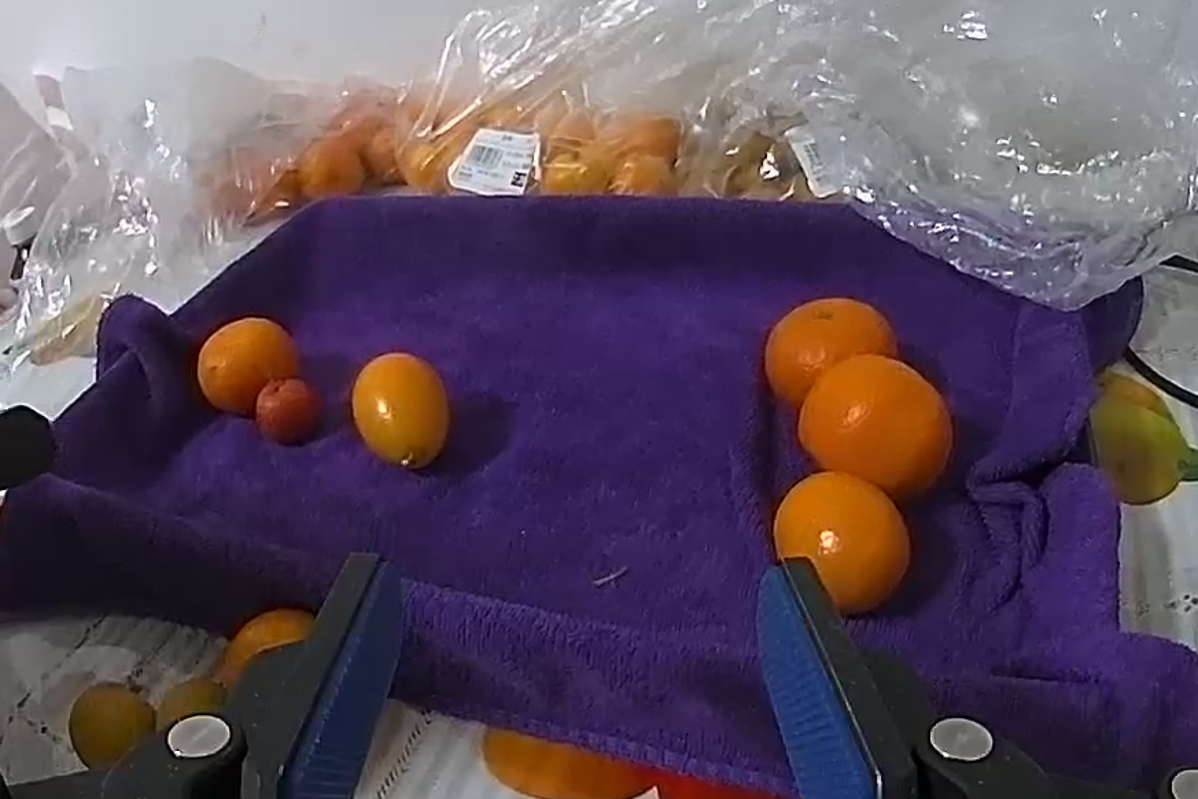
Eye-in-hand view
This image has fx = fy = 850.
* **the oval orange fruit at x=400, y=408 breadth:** 0.033 m
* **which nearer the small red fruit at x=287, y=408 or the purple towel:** the purple towel
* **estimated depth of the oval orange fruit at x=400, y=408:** 0.262 m
